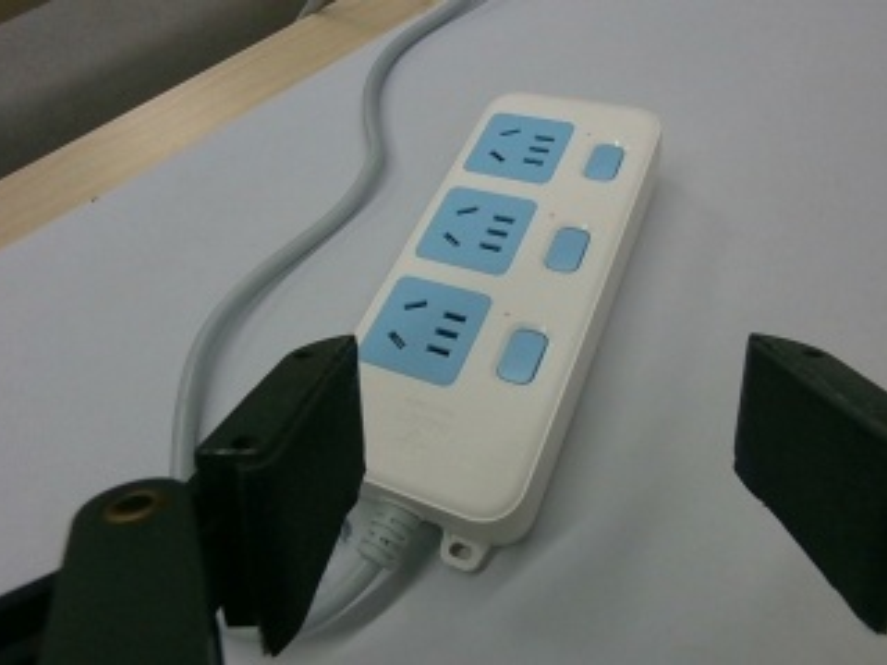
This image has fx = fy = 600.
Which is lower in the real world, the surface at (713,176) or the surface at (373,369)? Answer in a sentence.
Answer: The one that's lower is the surface at (713,176).
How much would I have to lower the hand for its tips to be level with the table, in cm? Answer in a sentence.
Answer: To bring its tips level with the table, the hand must descend 8.4 centimetres.
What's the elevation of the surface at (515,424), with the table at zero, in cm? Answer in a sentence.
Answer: The surface at (515,424) is 2.9 centimetres above the table.
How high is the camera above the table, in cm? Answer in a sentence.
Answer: The lens's height over the table is 18.4 centimetres.
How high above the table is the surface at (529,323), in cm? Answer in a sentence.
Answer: The surface at (529,323) is 3.0 centimetres above the table.
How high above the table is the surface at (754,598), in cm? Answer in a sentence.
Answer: Relative to the table, the height of the surface at (754,598) is 0.0 centimetres.
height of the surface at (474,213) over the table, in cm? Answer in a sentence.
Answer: Relative to the table, the height of the surface at (474,213) is 3.2 centimetres.
